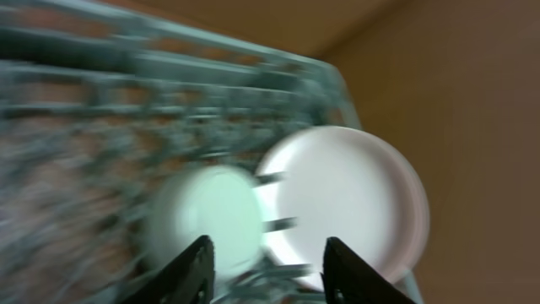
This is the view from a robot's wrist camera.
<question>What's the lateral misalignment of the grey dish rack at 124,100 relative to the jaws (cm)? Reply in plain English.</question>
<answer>Approximately 15.3 cm to the left.</answer>
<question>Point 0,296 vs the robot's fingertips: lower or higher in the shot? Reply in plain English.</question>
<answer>In the shot, point 0,296 appears lower than the robot's fingertips.</answer>
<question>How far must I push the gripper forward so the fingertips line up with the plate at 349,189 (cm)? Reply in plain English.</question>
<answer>About 20.1 cm.</answer>
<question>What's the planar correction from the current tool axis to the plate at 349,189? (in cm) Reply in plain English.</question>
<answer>Move the gripper 9.5 cm to the right and 10.3 cm down.</answer>
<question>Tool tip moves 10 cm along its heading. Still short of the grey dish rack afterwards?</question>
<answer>Yes</answer>
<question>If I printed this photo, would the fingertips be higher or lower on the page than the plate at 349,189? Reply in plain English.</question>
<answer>The fingertips are lower in the photo.</answer>
